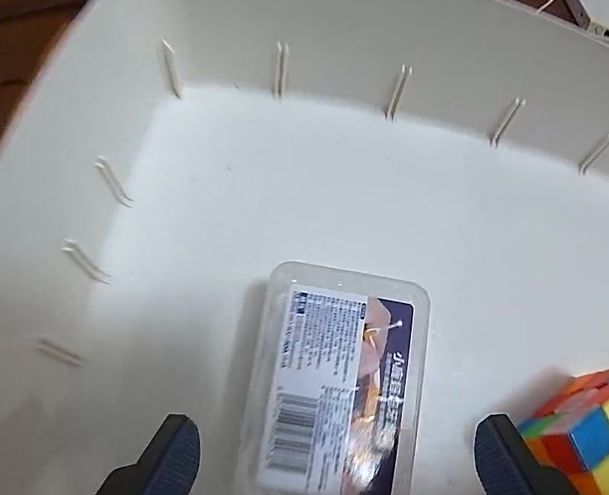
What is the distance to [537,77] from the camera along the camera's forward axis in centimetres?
18.6

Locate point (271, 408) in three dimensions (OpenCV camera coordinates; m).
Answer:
(-0.011, 0.050, 0.138)

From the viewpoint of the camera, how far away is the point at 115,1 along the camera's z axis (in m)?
0.150

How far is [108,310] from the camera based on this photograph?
0.589 feet

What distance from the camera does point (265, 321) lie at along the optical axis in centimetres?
15.1

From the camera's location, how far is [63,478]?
0.484 feet

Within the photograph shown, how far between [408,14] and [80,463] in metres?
0.226

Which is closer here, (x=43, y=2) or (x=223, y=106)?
(x=223, y=106)

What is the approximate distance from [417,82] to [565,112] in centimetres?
7.7

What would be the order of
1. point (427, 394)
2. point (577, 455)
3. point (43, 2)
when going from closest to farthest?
1. point (577, 455)
2. point (427, 394)
3. point (43, 2)

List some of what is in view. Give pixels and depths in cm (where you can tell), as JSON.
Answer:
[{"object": "clear box", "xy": [339, 392]}, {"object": "white bin", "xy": [406, 25], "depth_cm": 18.0}]

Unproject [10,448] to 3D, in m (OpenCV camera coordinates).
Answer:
(-0.100, 0.063, 0.120)

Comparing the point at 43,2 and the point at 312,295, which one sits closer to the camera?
the point at 312,295

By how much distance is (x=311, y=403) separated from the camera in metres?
0.139

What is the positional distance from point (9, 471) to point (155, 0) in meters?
0.191

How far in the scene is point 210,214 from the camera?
20.1 centimetres

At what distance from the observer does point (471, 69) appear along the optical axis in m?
0.193

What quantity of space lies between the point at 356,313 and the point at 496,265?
87 millimetres
